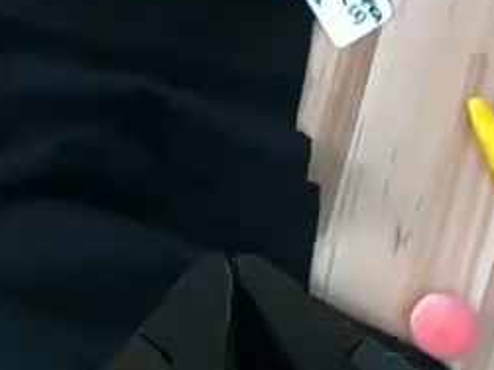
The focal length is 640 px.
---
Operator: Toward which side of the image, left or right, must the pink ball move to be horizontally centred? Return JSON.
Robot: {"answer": "left"}
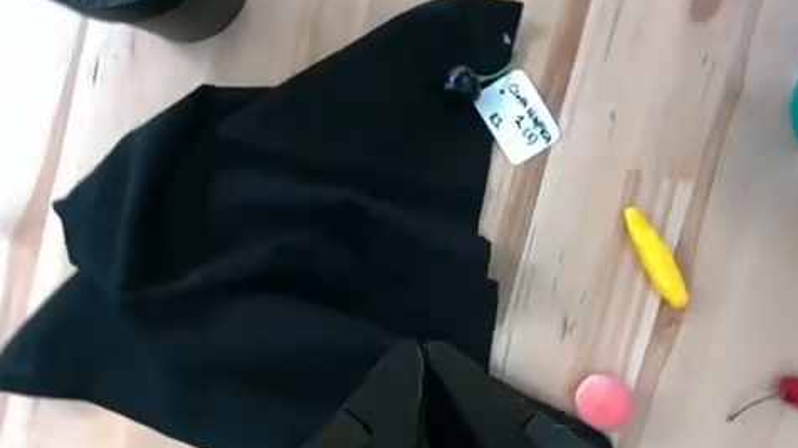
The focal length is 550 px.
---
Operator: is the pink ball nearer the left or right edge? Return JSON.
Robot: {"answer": "right"}
